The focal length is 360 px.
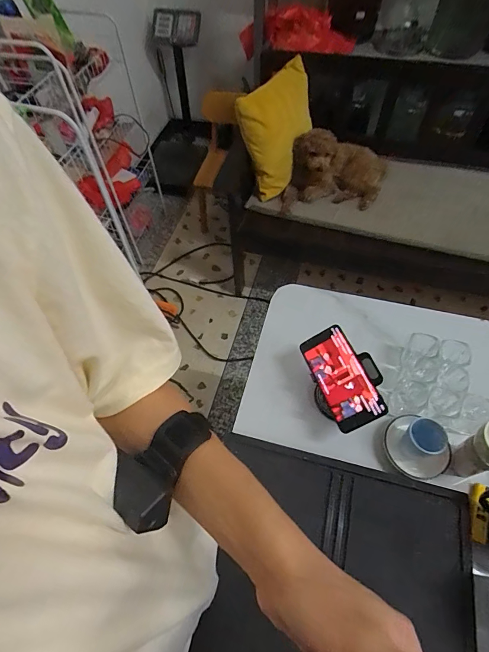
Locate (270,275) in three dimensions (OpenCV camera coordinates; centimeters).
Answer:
(12.2, -23.5, 169.7)

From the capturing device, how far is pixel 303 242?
1394mm

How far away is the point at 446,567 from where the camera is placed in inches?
19.77

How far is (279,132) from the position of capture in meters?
1.200

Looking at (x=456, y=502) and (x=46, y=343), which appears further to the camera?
(x=456, y=502)

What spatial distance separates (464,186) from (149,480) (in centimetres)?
145.0

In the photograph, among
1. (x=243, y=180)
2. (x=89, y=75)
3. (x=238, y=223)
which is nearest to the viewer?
(x=89, y=75)

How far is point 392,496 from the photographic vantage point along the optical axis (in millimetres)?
547

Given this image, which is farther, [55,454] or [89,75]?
[89,75]

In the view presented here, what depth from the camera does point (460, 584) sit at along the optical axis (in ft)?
1.623

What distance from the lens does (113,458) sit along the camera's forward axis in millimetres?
271

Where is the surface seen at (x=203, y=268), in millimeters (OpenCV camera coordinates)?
(-199, -279, 1762)

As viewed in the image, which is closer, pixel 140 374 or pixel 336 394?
pixel 140 374

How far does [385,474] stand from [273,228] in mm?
1029

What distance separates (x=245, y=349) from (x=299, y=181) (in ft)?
2.212

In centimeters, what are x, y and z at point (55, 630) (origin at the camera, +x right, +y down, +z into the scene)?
(-11.0, 17.6, 21.1)

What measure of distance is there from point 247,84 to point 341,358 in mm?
1319

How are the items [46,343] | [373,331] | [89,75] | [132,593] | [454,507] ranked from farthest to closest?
[89,75]
[373,331]
[454,507]
[132,593]
[46,343]

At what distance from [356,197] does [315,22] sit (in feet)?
1.897

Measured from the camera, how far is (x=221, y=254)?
5.731ft

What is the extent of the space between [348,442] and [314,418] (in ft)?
0.225

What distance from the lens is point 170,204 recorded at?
191.0 cm

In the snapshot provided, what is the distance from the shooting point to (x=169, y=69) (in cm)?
172.2
